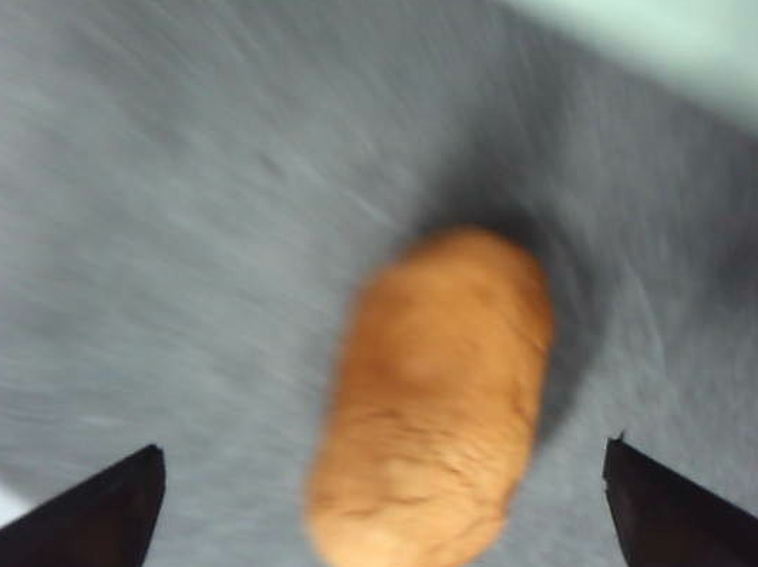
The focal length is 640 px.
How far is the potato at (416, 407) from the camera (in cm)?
14.0
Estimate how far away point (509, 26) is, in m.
0.162
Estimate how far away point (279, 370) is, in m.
0.191
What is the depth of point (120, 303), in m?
0.198
